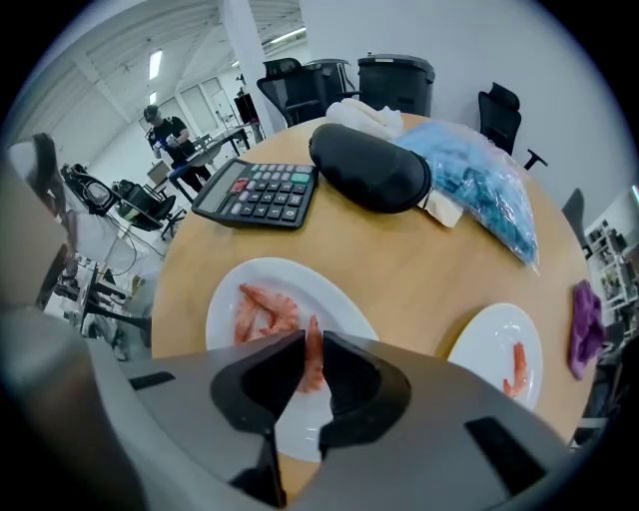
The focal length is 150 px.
[request] Estimate the true distance between the surface at (x=433, y=283) and the surface at (x=231, y=211). A rough figure will do. Spell it out.
[reply] twenty-three centimetres
[request] Estimate the true distance between the surface at (x=409, y=342) and the surface at (x=380, y=195). A rough figure will do. Spell it out.
[reply] twelve centimetres
[request] Estimate the true distance between the surface at (x=308, y=195) and the surface at (x=265, y=324). A rough figure will do. Spell it out.
[reply] fifteen centimetres
[request] I'd like the distance from the camera to the surface at (x=418, y=277). A rough figure will do. Spell it out.
[reply] twelve centimetres
[request] Which one is closer up, the surface at (x=231, y=211) or the surface at (x=265, y=324)?
[reply] the surface at (x=265, y=324)
[request] Less than 5.2 centimetres from the camera: is that where the surface at (x=433, y=283) is? True or false?
[reply] false
[request] depth of the surface at (x=409, y=342)
A rough figure will do. Spell it out.
[reply] ten centimetres
[request] In this image, is the surface at (x=380, y=195) over 27 centimetres away from the camera? True or false?
[reply] false
